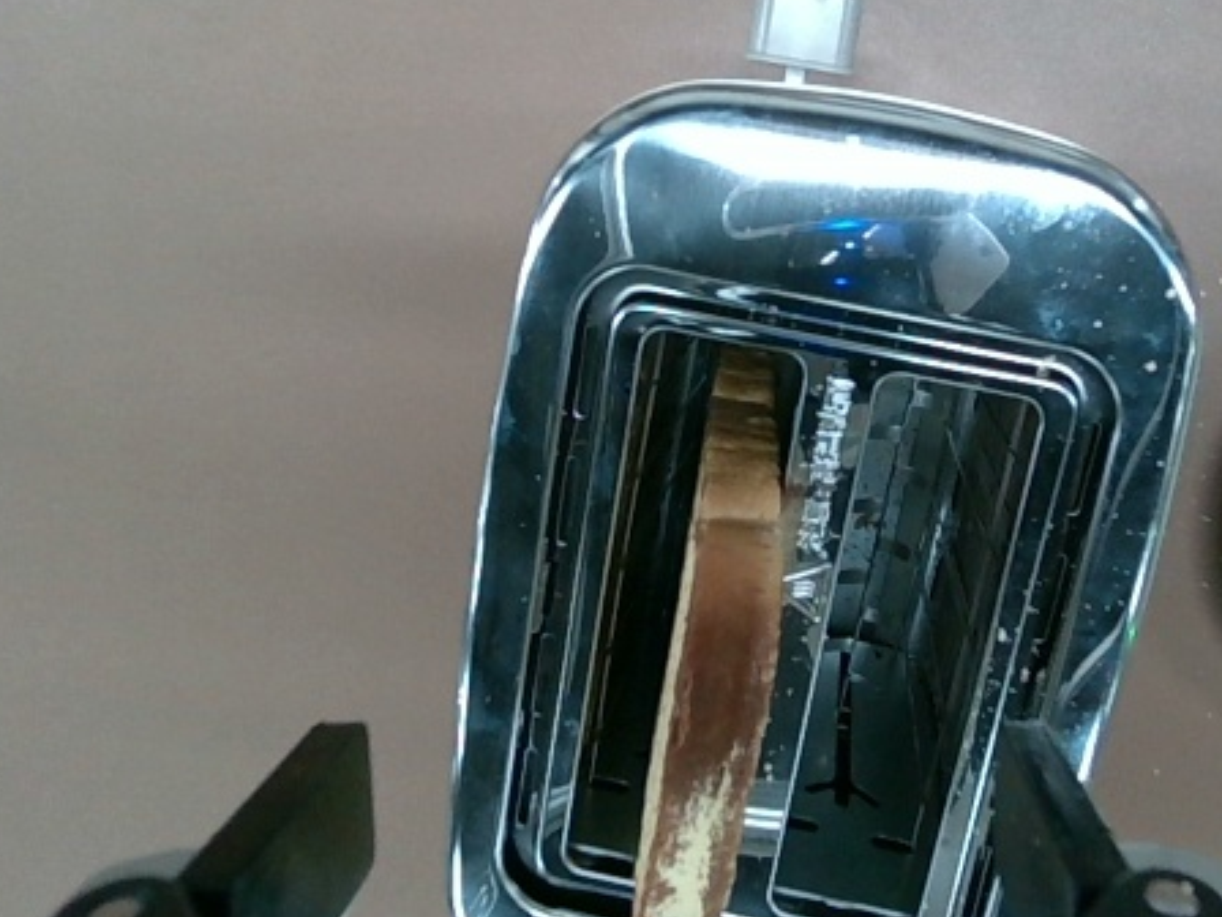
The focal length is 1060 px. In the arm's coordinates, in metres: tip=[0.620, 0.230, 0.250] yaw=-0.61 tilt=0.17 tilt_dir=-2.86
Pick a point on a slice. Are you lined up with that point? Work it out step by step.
Slice: pixel (718, 689)
Where the gripper would land: (718, 635)
Gap right in the image ≈ 0.000 m
Gap up in the image ≈ -0.009 m
Image right, in the arm's axes = (cos(yaw), sin(yaw)) = (cos(-0.61), sin(-0.61)) = (0.820, -0.573)
Image up, in the arm's axes = (-sin(yaw), cos(yaw)) = (0.573, 0.820)
Move = gap right × image right + gap up × image up = 0.000 × (0.820, -0.573) + (-0.009) × (0.573, 0.820) = (-0.005, -0.007) m
New position = tip + move = (0.620, 0.230) + (-0.005, -0.007) = (0.615, 0.223) m
Distance to move = √((-0.005)² + (-0.007)²) = 0.009 m
Lined up (within 0.02 m)? 0.009 < 0.02, so yes
